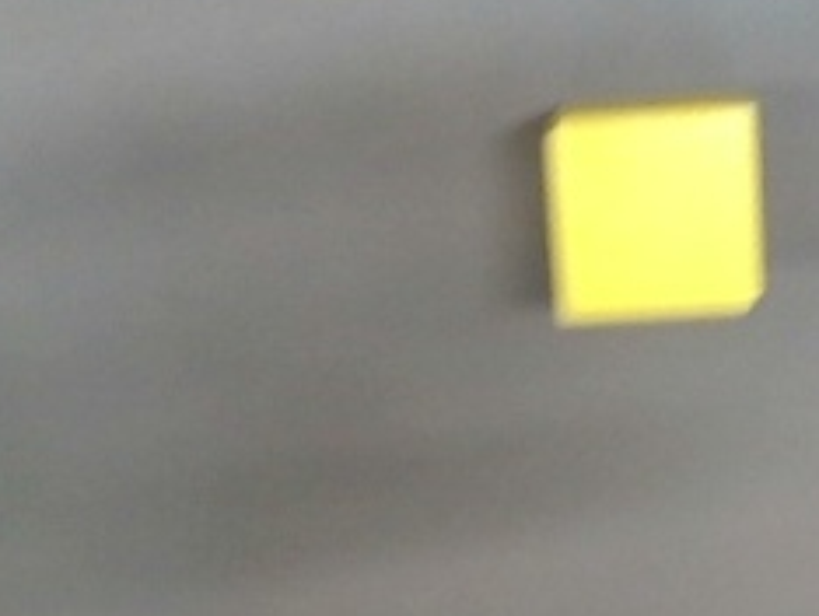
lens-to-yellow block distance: 13 inches
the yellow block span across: 2 inches
